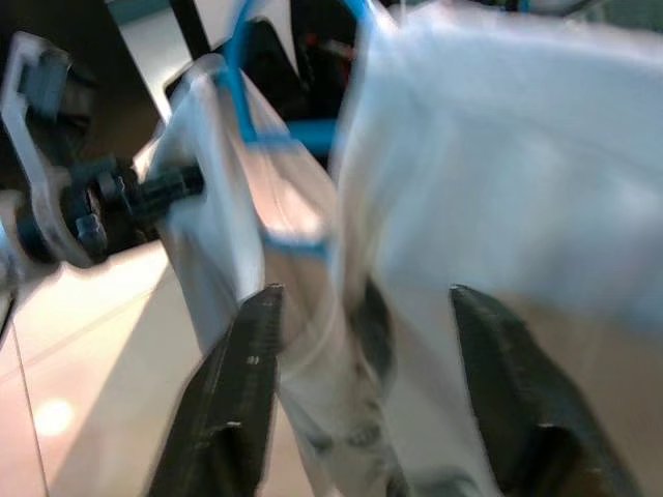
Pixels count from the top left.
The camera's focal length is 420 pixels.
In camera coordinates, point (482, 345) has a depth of 8.9 cm.
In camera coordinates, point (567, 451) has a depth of 6.6 cm.
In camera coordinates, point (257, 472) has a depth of 7.7 cm.
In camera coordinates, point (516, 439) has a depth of 7.2 cm.
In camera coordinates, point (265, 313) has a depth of 9.3 cm.
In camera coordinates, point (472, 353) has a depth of 9.3 cm.
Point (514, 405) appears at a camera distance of 7.4 cm.
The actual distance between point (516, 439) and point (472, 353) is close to 2.3 cm.
